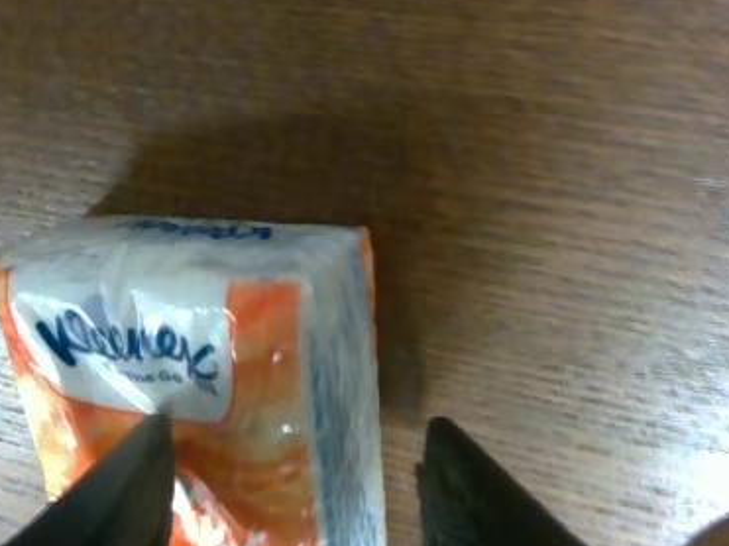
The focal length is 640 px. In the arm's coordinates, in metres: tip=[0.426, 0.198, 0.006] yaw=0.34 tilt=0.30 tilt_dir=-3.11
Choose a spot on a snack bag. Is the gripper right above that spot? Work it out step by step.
Snack bag: at (185, 317)
Where the gripper would land: (293, 448)
Gap right in the picture ≈ -0.010 m
Gap up in the picture ≈ 0.026 m
Picture right, in the arm's axes = (cos(yaw), sin(yaw)) = (cos(0.34), sin(0.34)) = (0.943, 0.333)
Picture up, in the arm's axes = (-sin(yaw), cos(yaw)) = (-0.333, 0.943)
Move = gap right · picture right + gap up · picture up = -0.010 · (0.943, 0.333) + 0.026 · (-0.333, 0.943) = (-0.018, 0.021) m
Goal = tip + move = (0.426, 0.198) + (-0.018, 0.021) = (0.408, 0.219) m
Distance to move = √((-0.018)² + 0.021²) = 0.028 m
Lined up (within 0.02 m)? 0.028 ≥ 0.02, so no
